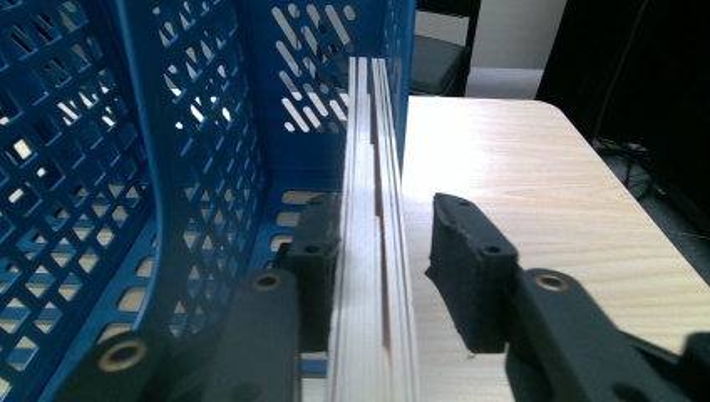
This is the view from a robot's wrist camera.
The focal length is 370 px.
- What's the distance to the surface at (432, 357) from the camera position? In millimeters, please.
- Around 204 millimeters.
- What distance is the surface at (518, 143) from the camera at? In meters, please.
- 0.370 meters or so.
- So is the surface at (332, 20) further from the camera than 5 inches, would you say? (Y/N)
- Y
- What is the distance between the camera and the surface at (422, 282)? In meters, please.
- About 0.241 meters.
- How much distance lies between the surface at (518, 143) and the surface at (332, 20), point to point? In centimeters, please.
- Looks like 24.0 centimeters.
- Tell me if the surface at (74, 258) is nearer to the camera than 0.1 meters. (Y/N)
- N
